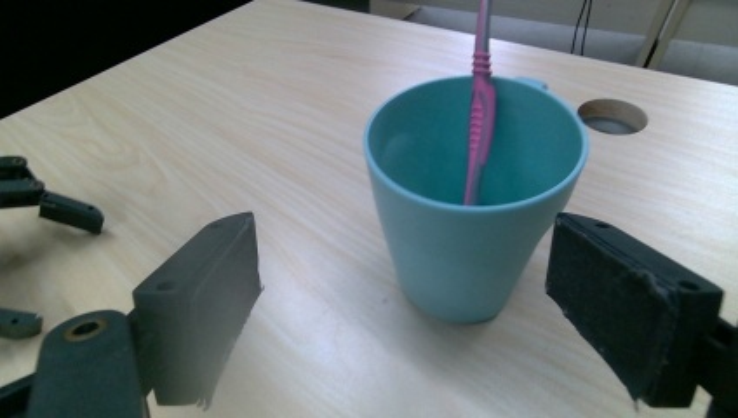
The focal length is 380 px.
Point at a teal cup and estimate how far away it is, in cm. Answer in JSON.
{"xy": [462, 248], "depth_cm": 14.0}
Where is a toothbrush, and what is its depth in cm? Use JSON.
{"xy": [483, 89], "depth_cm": 17.0}
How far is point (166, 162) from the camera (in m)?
0.34
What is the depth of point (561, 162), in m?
0.16
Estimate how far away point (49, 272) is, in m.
0.27
